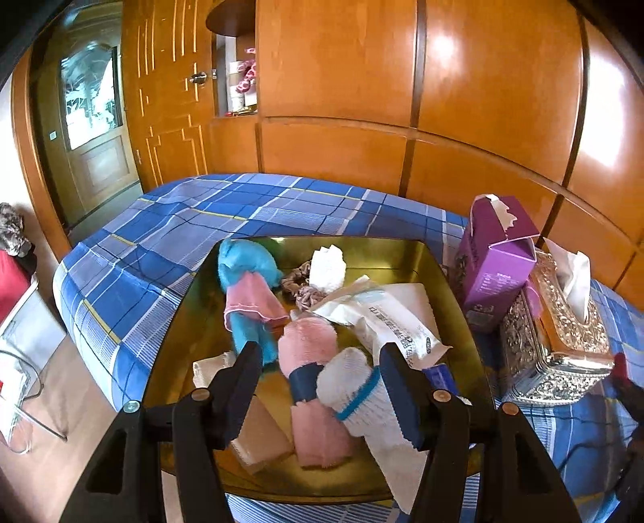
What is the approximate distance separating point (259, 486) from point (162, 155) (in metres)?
1.715

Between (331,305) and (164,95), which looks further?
(164,95)

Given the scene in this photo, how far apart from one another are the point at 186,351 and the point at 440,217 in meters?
0.496

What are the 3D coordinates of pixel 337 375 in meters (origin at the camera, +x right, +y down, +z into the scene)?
(0.011, 0.058, 0.145)

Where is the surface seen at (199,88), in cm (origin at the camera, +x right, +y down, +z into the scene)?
(-60.2, -96.2, 84.6)

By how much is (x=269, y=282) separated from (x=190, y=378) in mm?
140

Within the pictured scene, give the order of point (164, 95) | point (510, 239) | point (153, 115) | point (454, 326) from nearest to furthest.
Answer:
1. point (510, 239)
2. point (454, 326)
3. point (164, 95)
4. point (153, 115)

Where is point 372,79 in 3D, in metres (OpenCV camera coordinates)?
(0.109, -0.421, 0.383)

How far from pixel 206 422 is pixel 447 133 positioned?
1.868 ft

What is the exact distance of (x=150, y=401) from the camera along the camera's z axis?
0.154 m

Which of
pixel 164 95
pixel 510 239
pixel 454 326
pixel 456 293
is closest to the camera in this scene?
pixel 510 239

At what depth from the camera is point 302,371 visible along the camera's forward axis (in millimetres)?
190

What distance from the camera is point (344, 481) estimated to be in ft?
0.500

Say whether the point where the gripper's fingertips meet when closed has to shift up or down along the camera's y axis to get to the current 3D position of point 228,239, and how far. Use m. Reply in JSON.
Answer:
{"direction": "up", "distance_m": 0.082}

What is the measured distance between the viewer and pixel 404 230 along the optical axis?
0.411 m

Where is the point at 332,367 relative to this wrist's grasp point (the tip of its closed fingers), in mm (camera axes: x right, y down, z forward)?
(8, 21, 22)

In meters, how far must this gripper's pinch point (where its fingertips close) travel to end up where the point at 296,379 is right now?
0.077

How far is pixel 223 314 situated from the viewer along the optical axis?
0.281 meters

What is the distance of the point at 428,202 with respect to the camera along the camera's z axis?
51.6cm

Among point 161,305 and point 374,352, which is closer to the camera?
point 374,352

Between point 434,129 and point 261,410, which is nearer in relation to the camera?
point 261,410

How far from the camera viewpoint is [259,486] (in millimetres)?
146

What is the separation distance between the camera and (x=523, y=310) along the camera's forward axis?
0.186 metres

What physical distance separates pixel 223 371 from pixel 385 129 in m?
0.546

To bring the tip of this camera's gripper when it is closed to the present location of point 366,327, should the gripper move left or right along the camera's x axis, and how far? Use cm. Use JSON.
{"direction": "right", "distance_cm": 3.8}

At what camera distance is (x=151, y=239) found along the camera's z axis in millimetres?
400

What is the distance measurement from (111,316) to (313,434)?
1.065ft
